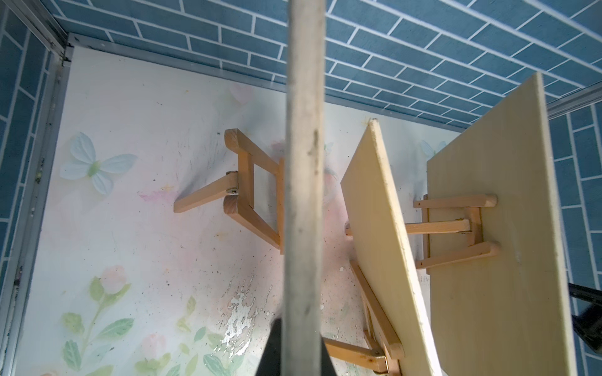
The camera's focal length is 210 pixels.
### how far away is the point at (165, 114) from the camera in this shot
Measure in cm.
43.8 cm

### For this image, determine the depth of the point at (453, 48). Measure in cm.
42.8 cm

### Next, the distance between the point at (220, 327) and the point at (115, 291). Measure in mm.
194 mm

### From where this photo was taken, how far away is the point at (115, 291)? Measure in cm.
37.2 cm

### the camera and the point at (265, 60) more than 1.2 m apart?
no

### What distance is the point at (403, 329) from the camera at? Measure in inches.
8.8 in

